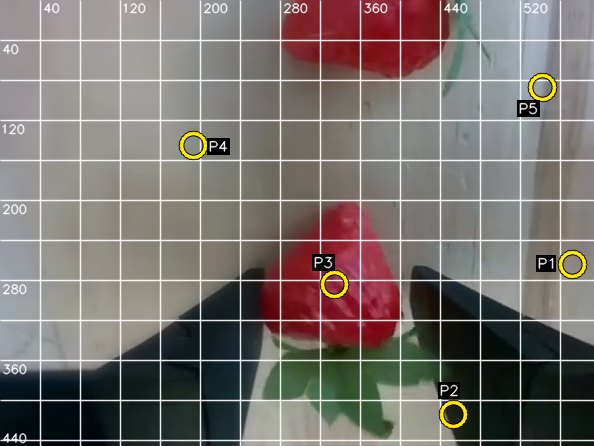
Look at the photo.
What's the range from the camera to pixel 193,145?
9.4cm
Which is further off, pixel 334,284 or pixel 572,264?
pixel 572,264
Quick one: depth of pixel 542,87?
9.4cm
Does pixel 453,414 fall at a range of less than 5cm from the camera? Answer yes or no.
no
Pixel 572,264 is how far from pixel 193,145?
10.5cm
